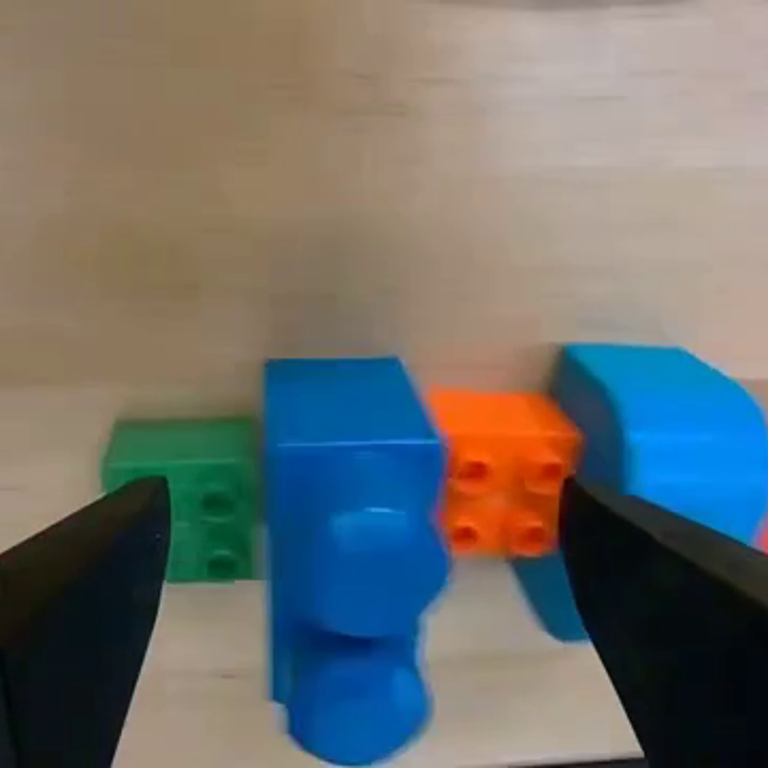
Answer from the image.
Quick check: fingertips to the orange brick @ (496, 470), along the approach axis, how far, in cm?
~2.8 cm
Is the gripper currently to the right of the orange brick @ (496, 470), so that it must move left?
No
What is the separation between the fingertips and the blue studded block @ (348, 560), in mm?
~9 mm
